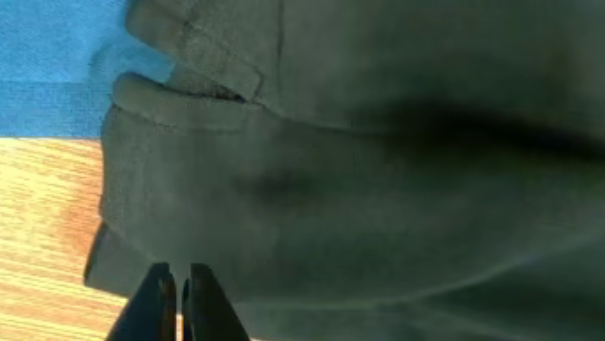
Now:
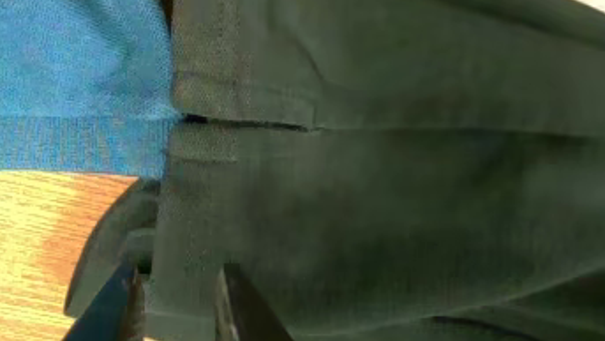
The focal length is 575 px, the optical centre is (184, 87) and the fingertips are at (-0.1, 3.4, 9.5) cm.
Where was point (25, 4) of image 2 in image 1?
out of view
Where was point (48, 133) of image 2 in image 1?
[68, 99]
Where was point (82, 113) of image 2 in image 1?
[103, 79]
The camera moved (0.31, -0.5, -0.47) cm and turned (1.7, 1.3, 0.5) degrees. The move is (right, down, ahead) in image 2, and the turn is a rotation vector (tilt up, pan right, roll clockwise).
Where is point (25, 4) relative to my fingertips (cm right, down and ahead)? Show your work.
In image 1: out of view, so can't triangulate
Depth by eye ≈ 16.3 cm
Right of the camera = (x − centre x) × depth / focal length = (25 − 184) × 16.3 / 575 = -4.5 cm
Down from the camera = (y − centre y) × depth / focal length = (4 − 87) × 16.3 / 575 = -2.4 cm
From the fingertips = (right, down, depth) − fingertips = (-4.5, -2.4, 16.3) − (-0.1, 3.4, 9.5) = (-4.4, -5.8, 6.8) cm
Is that point where the fingertips would close? no
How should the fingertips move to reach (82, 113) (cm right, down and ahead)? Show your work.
In image 1: (103, 79)
Lens distortion: small
With the camera's turn undone = (103, 79) rotated by (-1.7, -1.3, -0.5) degrees = (90, 97)
Shift in y = 97 − 113 = -16 px
Pixels from centre = 97 − 87 = 10 px
Depth = (focal length × move down − pixels from centre × move ahead) / shift = (575 × (-0.5) − 10 × (-0.47)) / (-16) = (-287.5 − (-4.7)) / (-16) = -282.8 / (-16) = 17.7 cm
Right of the camera = (x − centre x) × depth / focal length = (82 − 184) × 17.7 / 575 = -3.1 cm
Down from the camera = (y − centre y) × depth / focal length = (113 − 87) × 17.7 / 575 = 0.8 cm
From the fingertips = (right, down, depth) − fingertips = (-3.1, 0.8, 17.7) − (-0.1, 3.4, 9.5) = (-3.0, -2.6, 8.2) cm
Is that point where the fingertips would close? no
